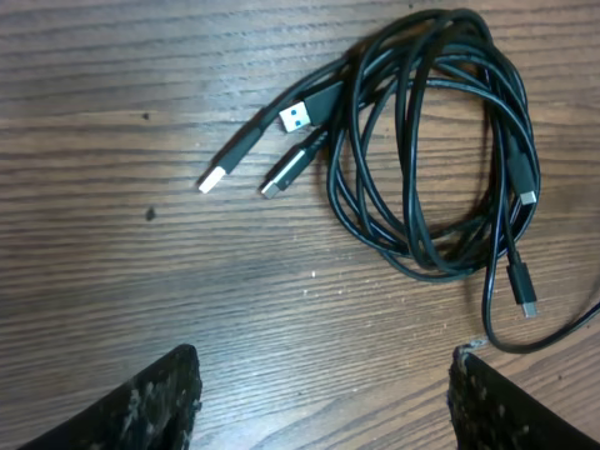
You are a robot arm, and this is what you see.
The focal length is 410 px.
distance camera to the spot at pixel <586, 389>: 30.7 centimeters
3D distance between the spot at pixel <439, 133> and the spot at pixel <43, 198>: 19.3 centimeters
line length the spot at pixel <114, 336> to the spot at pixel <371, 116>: 15.8 centimeters
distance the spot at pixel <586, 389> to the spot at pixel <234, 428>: 28.0 centimeters
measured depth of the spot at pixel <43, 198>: 17.4 centimeters
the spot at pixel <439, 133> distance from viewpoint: 22.1 centimeters
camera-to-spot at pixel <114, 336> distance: 19.4 centimeters
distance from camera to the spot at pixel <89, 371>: 19.4 centimeters
